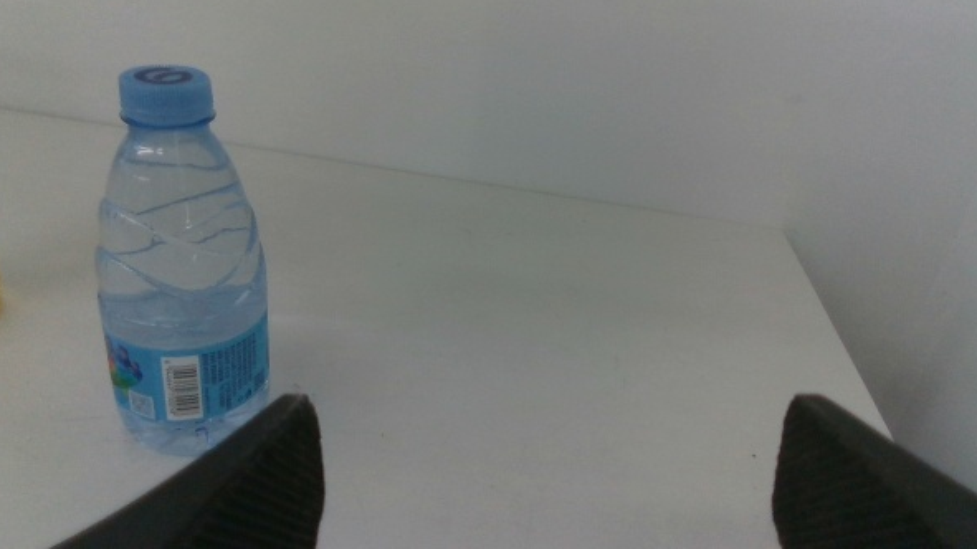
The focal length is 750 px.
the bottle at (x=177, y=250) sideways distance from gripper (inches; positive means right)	-5
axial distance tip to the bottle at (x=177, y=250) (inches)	7
